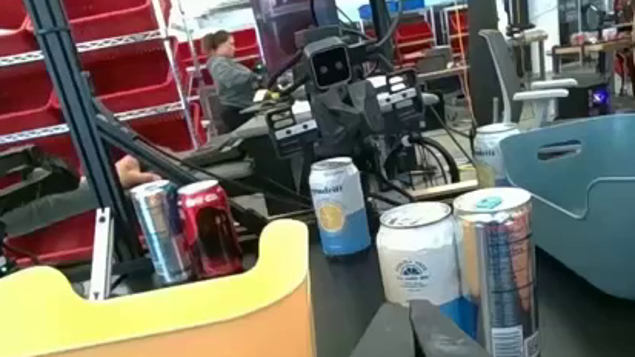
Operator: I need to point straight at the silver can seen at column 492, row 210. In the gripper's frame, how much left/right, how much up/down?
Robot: 84 mm right, 41 mm down.
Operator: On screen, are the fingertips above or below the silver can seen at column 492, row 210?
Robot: Below.
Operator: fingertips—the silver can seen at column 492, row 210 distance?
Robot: Roughly 240 mm.
